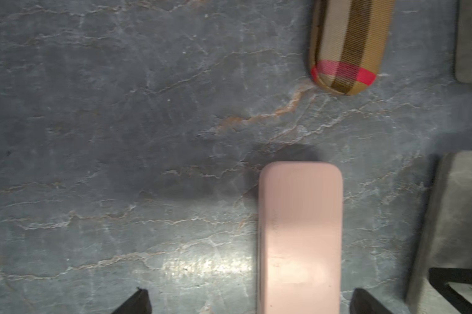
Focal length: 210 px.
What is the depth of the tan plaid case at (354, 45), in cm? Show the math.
Actual size ≈ 5.9 cm
Endpoints: (311, 41), (384, 48)
Size in pixels = √((384 − 311)² + (48 − 41)²) = 73 px
Distance from the camera = focal length × actual size ÷ size in pixels = 210 × 5.9 ÷ 73 = 17.0 cm
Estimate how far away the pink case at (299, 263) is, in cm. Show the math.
Actual size ≈ 7.0 cm
Endpoints: (258, 262), (340, 264)
Size in pixels = √((340 − 258)² + (264 − 262)²) = 82 px
Distance from the camera = focal length × actual size ÷ size in pixels = 210 × 7.0 ÷ 82 = 17.9 cm
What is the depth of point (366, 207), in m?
0.21
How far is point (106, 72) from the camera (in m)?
0.17
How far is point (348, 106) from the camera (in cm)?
20.1
